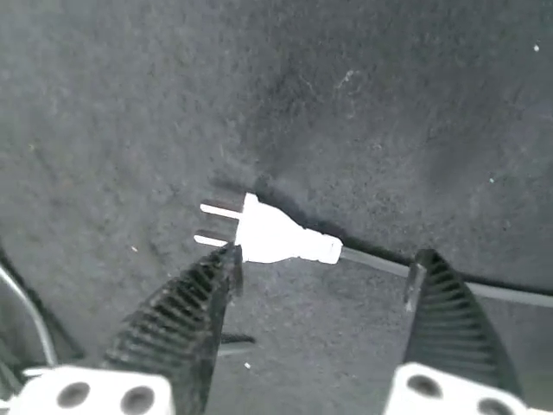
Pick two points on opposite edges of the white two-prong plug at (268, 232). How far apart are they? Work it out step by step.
Physical size: about 2.2 cm
Edge pixels: (253, 262), (281, 210)
Size in pixels = sqrt((281 - 253)^2 + (262 - 210)^2) = 59 px
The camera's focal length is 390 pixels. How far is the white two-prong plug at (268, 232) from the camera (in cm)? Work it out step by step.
Distance from the camera = focal length * physical size / size in pixels = 390 * 2.2 / 59 = 14.5 cm
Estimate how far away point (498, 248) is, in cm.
14.3
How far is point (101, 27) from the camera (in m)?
0.124
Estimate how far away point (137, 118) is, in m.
0.135
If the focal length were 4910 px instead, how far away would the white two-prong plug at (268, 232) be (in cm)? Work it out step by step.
Distance from the camera = focal length * physical size / size in pixels = 4910 * 2.2 / 59 = 183.1 cm
